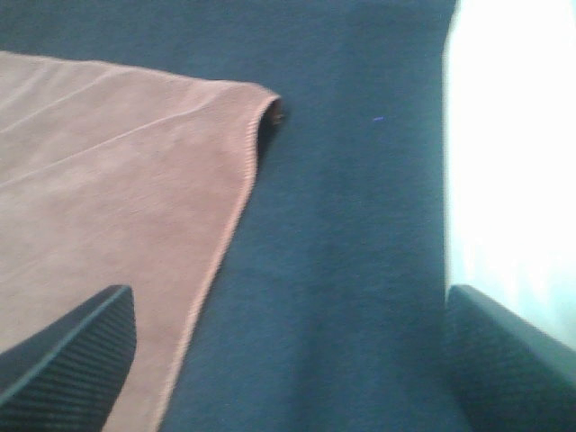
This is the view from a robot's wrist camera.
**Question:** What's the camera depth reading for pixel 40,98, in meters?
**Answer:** Estimated at 0.321 m.

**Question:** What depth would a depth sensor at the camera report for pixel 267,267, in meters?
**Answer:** Maybe 0.246 m.

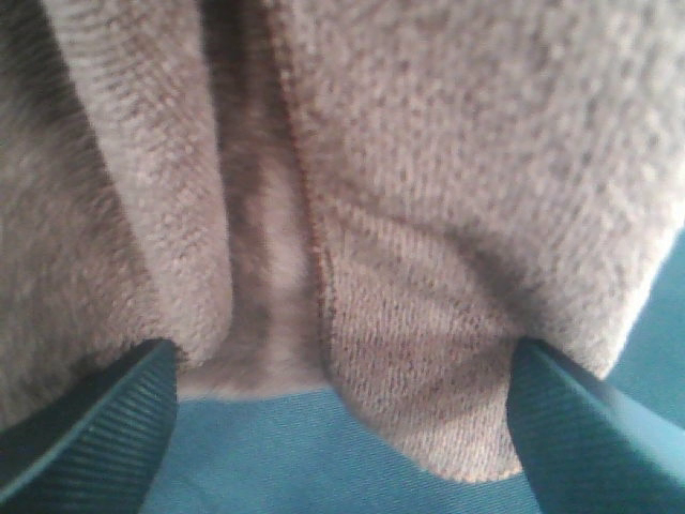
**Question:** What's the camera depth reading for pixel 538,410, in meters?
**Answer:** Estimated at 0.102 m.

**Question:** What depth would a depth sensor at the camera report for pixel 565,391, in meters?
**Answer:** Maybe 0.094 m.

